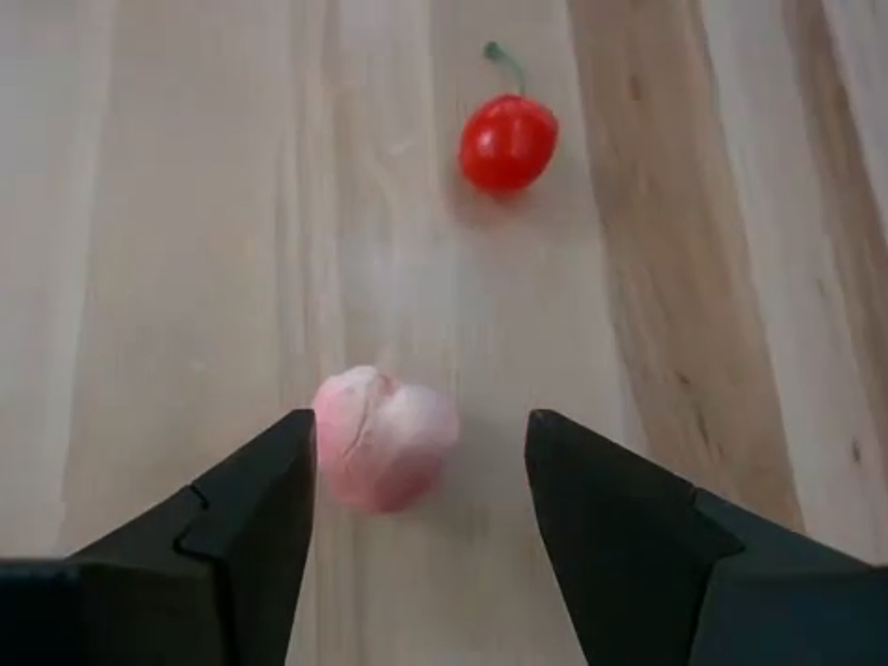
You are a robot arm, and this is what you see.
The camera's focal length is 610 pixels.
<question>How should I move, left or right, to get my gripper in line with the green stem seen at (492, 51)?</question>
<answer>right</answer>
